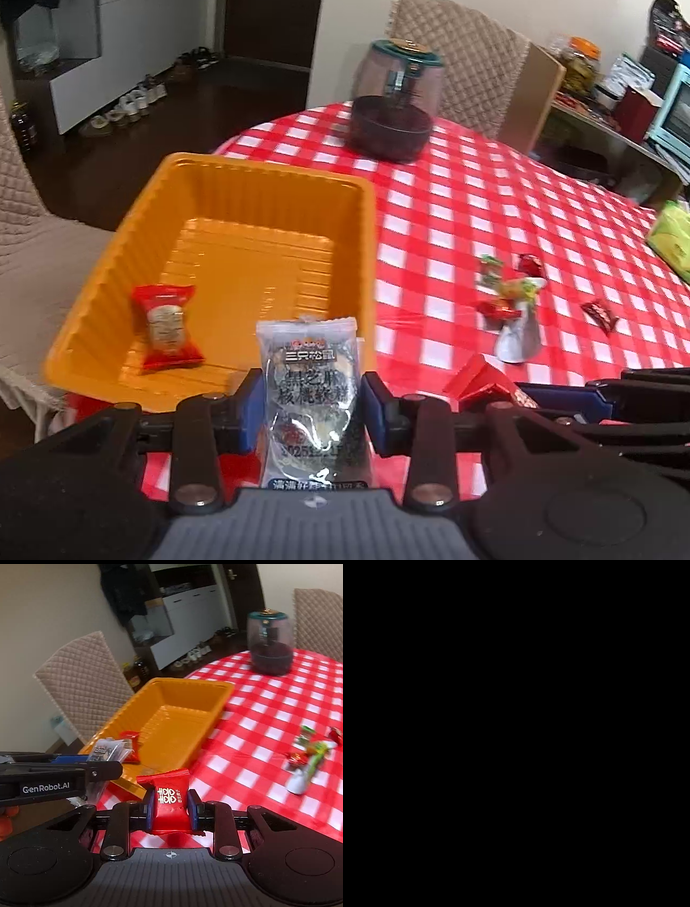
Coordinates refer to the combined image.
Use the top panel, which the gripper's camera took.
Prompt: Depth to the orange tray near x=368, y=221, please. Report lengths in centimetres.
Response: 36 cm

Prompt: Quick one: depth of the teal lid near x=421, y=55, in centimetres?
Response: 47 cm

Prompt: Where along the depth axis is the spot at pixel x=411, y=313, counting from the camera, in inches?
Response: 15 in

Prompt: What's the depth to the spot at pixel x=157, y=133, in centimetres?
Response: 191 cm

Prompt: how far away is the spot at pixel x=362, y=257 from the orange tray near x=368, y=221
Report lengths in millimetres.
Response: 50 mm

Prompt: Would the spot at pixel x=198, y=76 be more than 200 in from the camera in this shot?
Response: no

